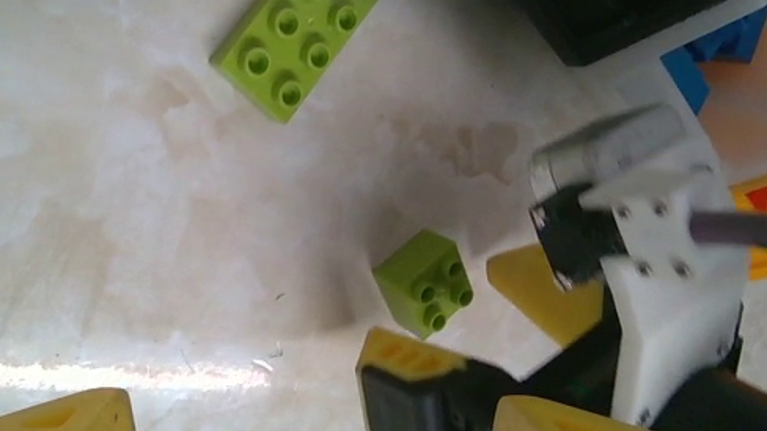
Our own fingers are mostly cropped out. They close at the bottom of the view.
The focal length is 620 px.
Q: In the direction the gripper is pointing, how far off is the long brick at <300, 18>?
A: Close to 13.7 cm.
